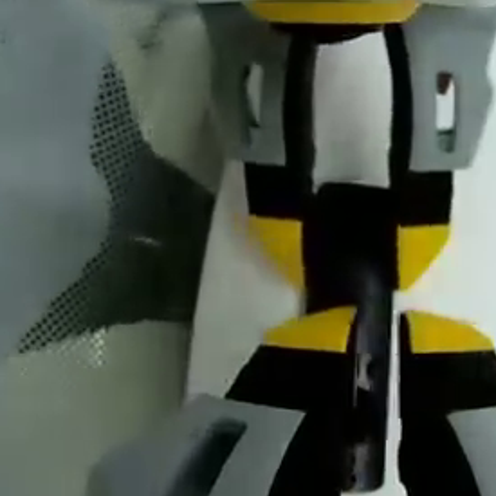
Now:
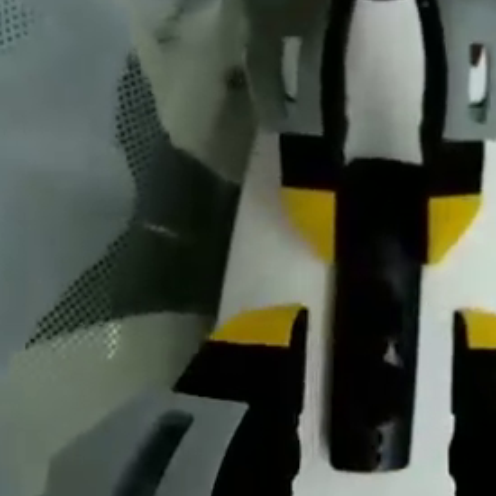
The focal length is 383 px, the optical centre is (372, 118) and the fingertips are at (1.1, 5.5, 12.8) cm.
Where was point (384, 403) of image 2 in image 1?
[357, 426]
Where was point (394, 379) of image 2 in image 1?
[361, 402]
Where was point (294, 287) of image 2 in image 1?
[265, 313]
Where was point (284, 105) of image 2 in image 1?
[248, 133]
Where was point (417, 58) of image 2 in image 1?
[385, 83]
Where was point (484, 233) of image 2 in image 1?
[454, 257]
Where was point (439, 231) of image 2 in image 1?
[408, 259]
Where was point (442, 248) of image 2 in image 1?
[413, 275]
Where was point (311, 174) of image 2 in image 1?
[276, 203]
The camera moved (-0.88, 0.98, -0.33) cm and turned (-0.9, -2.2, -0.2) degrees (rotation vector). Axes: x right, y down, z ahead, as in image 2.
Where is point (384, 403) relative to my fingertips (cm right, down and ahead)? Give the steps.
In image 1: (357, 426)
Lens distortion: too large to triangulate
Depth ≈ 13.8 cm
Right of the camera ≈ 0.5 cm
Down from the camera ≈ 12.9 cm
Offset = (right, down, depth) - fingertips = (0.5, 12.9, 13.8) - (1.1, 5.5, 12.8) = (-0.6, 7.4, 1.0) cm
Would the fingertips close on that exact spot? no
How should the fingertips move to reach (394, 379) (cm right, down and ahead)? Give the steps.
In image 1: (361, 402)
Lens distortion: too large to triangulate
Depth ≈ 14.3 cm
Right of the camera ≈ 0.9 cm
Down from the camera ≈ 11.8 cm
Offset = (right, down, depth) - fingertips = (0.9, 11.8, 14.3) - (1.1, 5.5, 12.8) = (-0.2, 6.3, 1.5) cm
Would the fingertips close on that exact spot? no
